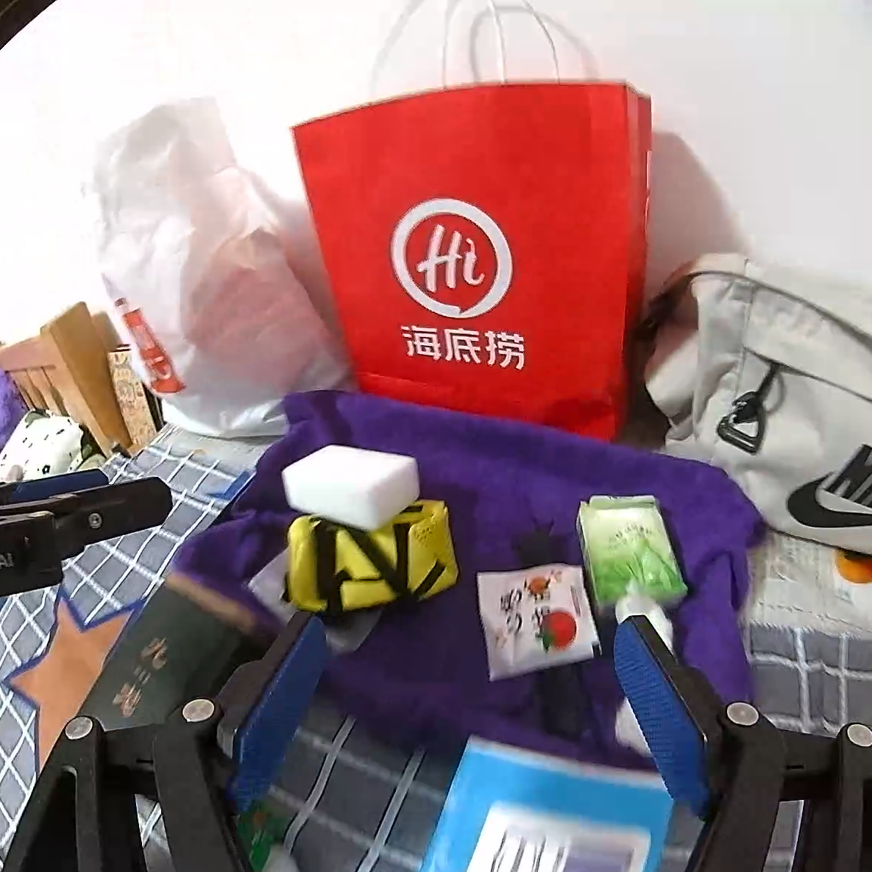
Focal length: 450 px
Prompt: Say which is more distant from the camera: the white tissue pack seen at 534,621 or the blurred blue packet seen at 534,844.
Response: The white tissue pack

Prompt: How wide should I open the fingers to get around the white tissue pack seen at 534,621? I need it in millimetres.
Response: 61 millimetres

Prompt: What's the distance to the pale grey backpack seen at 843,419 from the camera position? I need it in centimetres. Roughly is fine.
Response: 21 centimetres

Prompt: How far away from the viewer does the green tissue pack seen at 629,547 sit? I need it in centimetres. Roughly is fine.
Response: 25 centimetres

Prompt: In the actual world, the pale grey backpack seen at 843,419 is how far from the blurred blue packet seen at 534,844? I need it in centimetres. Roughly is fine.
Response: 28 centimetres

